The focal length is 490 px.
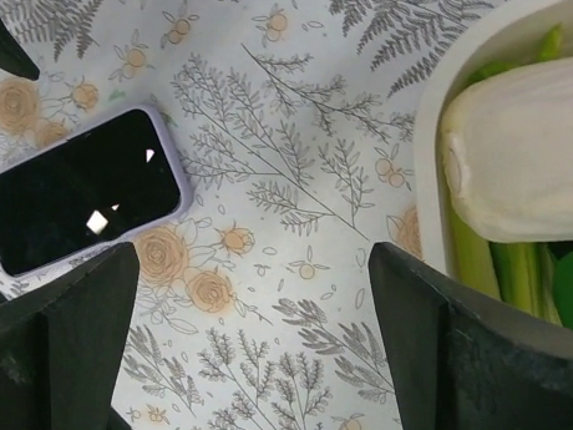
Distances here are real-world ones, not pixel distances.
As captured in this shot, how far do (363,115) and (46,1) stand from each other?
22.4 cm

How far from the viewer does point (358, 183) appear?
0.945 feet

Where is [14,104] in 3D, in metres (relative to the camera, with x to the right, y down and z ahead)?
(-0.190, -0.077, 0.325)

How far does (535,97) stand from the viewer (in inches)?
7.11

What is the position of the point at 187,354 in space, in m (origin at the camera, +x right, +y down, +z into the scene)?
(-0.065, 0.092, 0.322)

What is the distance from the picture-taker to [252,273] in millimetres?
307

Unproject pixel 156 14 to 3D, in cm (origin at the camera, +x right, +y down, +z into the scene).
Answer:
(-8.2, -12.7, 29.8)

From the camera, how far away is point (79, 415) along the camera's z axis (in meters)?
0.103

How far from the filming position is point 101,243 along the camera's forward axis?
1.018ft

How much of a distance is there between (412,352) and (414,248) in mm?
178

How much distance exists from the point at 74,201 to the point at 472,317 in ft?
0.924

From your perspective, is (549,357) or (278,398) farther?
(278,398)

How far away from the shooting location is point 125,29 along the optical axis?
0.994 feet

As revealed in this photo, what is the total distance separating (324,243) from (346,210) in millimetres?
24

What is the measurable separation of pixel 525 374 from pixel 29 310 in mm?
83

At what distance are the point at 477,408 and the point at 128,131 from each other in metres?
0.265

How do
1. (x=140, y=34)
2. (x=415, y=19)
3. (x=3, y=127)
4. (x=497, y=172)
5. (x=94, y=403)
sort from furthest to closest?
(x=3, y=127)
(x=140, y=34)
(x=415, y=19)
(x=497, y=172)
(x=94, y=403)

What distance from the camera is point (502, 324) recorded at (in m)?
0.086

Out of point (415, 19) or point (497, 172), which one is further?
point (415, 19)

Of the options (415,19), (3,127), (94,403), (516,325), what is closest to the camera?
(516,325)

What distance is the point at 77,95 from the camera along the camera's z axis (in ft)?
1.033

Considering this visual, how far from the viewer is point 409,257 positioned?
130mm

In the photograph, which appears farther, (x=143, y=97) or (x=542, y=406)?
(x=143, y=97)
